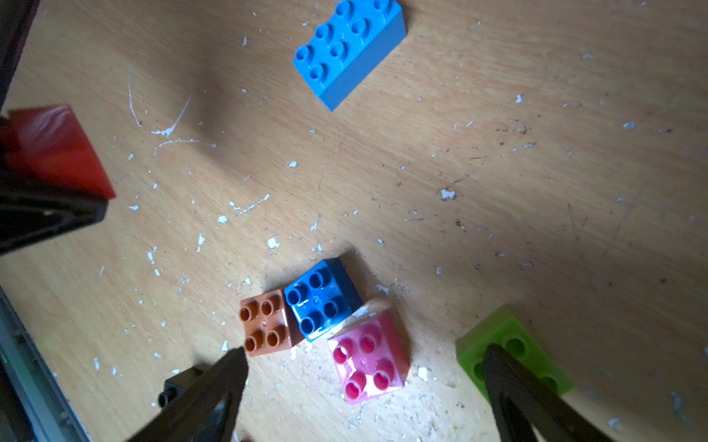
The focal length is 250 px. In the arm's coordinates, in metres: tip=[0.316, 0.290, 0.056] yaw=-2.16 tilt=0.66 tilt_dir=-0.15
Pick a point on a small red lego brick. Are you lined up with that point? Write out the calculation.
Small red lego brick: pixel (370, 358)
Where the gripper would land if it went straight down: (378, 335)
Offset right in the image ≈ -0.004 m
Offset up in the image ≈ -0.011 m
Image right, in the arm's axes = (cos(yaw), sin(yaw)) = (cos(-2.16), sin(-2.16)) = (-0.556, -0.831)
Image up, in the arm's axes = (-sin(yaw), cos(yaw)) = (0.831, -0.556)
Move = offset right × image right + offset up × image up = -0.004 × (-0.556, -0.831) + (-0.011) × (0.831, -0.556) = (-0.007, 0.009) m
Goal = tip + move = (0.316, 0.290) + (-0.007, 0.009) = (0.309, 0.299) m
Length of the move = √((-0.007)² + 0.009²) = 0.011 m
Lined up (within 0.02 m)? 0.011 < 0.02, so yes
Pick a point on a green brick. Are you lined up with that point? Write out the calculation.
Green brick: pixel (500, 329)
Where the gripper would land if it went straight down: (378, 335)
Offset right in the image ≈ 0.054 m
Offset up in the image ≈ 0.008 m
Image right, in the arm's axes = (cos(yaw), sin(yaw)) = (cos(-2.16), sin(-2.16)) = (-0.556, -0.831)
Image up, in the arm's axes = (-sin(yaw), cos(yaw)) = (0.831, -0.556)
Move = offset right × image right + offset up × image up = 0.054 × (-0.556, -0.831) + 0.008 × (0.831, -0.556) = (-0.023, -0.049) m
Goal = tip + move = (0.316, 0.290) + (-0.023, -0.049) = (0.293, 0.241) m
Length of the move = √((-0.023)² + (-0.049)²) = 0.054 m
Lined up (within 0.02 m)? 0.054 ≥ 0.02, so no
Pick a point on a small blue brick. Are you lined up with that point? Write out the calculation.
Small blue brick: pixel (362, 32)
Where the gripper would land if it went straight down: (378, 335)
Offset right in the image ≈ -0.006 m
Offset up in the image ≈ 0.151 m
Image right, in the arm's axes = (cos(yaw), sin(yaw)) = (cos(-2.16), sin(-2.16)) = (-0.556, -0.831)
Image up, in the arm's axes = (-sin(yaw), cos(yaw)) = (0.831, -0.556)
Move = offset right × image right + offset up × image up = -0.006 × (-0.556, -0.831) + 0.151 × (0.831, -0.556) = (0.129, -0.079) m
Goal = tip + move = (0.316, 0.290) + (0.129, -0.079) = (0.445, 0.211) m
Length of the move = √(0.129² + (-0.079)²) = 0.151 m
Lined up (within 0.02 m)? 0.151 ≥ 0.02, so no
